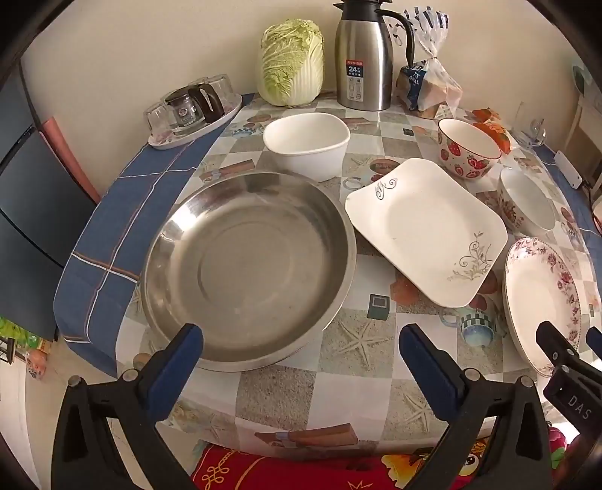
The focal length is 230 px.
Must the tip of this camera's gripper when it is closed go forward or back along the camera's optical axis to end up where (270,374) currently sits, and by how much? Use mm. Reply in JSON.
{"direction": "forward", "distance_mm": 55}

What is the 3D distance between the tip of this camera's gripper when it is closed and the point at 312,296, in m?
0.090

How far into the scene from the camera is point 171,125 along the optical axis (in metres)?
0.415

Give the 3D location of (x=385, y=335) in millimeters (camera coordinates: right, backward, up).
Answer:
(77, -191, -69)

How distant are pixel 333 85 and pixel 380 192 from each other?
0.437 m

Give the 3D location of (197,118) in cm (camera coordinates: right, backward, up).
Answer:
(-23.6, -42.1, 32.2)

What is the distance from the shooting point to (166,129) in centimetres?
46.4

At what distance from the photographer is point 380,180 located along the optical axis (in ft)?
0.840

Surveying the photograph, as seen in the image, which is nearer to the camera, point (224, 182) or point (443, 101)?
point (224, 182)

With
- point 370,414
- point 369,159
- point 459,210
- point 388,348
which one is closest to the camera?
point 370,414

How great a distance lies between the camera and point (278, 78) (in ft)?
1.158

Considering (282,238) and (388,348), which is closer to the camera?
(388,348)

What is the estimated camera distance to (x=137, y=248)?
0.285 metres

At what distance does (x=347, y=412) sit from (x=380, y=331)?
0.259ft

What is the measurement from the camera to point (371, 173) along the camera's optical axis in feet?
0.984

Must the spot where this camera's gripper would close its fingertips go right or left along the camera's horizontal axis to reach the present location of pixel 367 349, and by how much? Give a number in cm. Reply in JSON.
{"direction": "right", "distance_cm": 5.9}

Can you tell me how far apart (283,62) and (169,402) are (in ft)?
1.658

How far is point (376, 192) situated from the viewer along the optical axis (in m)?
0.253

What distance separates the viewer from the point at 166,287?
23.6cm

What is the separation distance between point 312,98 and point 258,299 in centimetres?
44.2

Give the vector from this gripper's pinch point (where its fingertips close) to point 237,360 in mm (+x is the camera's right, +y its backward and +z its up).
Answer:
(-51, -39, -48)

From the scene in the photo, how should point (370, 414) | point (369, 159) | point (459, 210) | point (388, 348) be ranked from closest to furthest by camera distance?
point (370, 414) → point (388, 348) → point (459, 210) → point (369, 159)

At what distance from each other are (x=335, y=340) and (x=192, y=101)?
0.540 metres

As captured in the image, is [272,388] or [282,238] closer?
[272,388]

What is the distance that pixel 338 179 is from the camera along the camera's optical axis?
0.301 metres

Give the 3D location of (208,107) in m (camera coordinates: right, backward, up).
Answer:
(-0.204, -0.404, 0.336)

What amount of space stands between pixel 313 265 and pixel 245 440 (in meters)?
0.188
